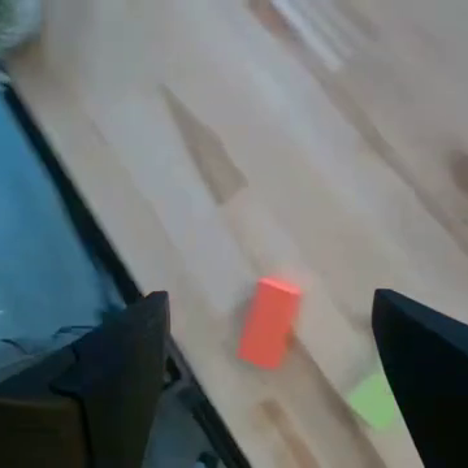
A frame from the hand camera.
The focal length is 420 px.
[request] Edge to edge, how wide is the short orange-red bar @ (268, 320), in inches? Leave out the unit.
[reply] 1.3
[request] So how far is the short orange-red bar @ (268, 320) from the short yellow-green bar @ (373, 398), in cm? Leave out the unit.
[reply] 8.7
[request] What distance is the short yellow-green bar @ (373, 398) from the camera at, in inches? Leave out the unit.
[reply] 10.8
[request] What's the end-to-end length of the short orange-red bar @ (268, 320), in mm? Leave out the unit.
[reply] 67
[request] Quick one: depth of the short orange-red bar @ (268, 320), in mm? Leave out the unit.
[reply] 309
